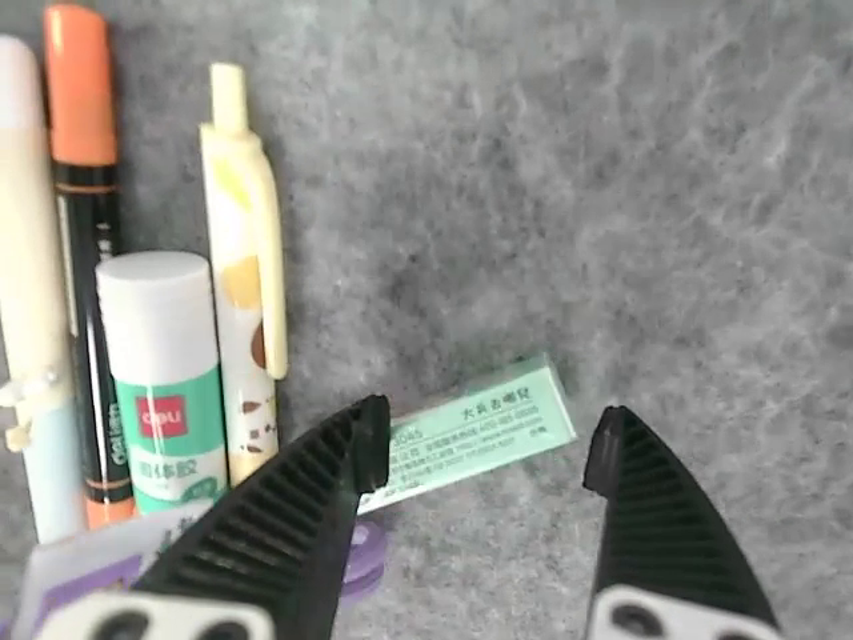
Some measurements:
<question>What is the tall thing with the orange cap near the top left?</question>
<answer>A black and orange marker</answer>
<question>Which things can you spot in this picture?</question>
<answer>I can see some pens and a marker, a glue stick, a pale green packet with printed text, something purple partly hidden, and two black gripper fingers.</answer>
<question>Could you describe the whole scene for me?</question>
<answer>A gripper with two ridged black fingers reaches over a mottled grey surface. Several stationery items stand close together on the left, while a pale green printed item lies near the fingers. The right side of the surface is mostly empty.</answer>
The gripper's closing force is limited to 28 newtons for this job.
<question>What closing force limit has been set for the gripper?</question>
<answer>The closing force limit is 28 newtons.</answer>
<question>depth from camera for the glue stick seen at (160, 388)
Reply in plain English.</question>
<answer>It's 11.4 centimeters away.</answer>
